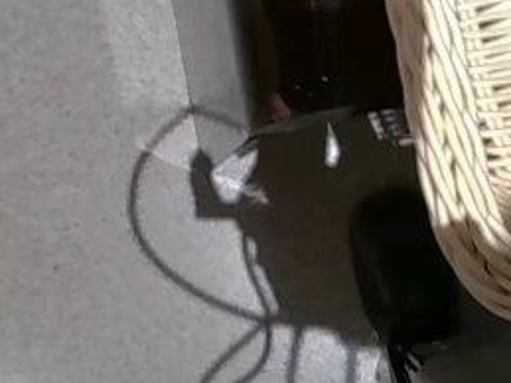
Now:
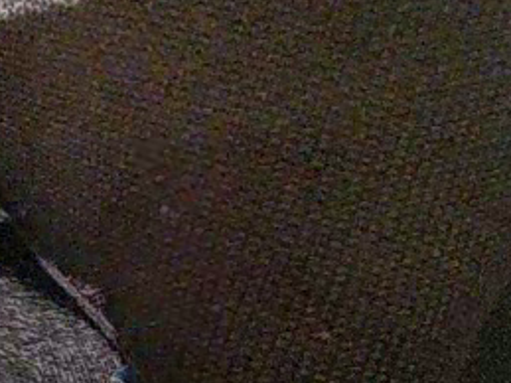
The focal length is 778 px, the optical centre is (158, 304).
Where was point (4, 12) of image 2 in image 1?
out of view
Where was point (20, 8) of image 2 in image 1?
out of view
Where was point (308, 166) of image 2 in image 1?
out of view
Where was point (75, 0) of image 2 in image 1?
out of view
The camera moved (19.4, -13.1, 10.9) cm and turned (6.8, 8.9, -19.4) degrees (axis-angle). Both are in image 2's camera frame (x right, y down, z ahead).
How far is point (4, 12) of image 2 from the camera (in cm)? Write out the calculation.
Same point in image 1: out of view, so can't triangulate
Depth by eye ≈ 8.2 cm
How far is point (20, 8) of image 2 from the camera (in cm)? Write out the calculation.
Same point in image 1: out of view, so can't triangulate
Depth by eye ≈ 8.1 cm
